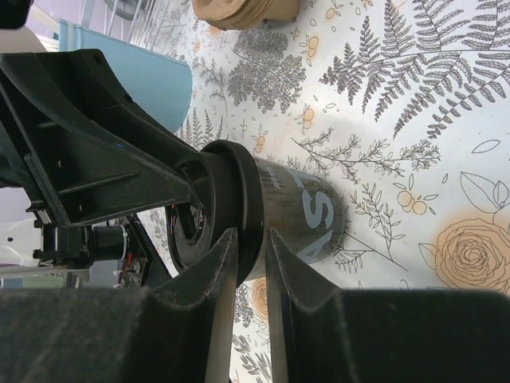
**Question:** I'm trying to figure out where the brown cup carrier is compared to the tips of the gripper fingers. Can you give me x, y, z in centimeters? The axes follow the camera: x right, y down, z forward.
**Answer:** -2.3, -15.9, 9.3

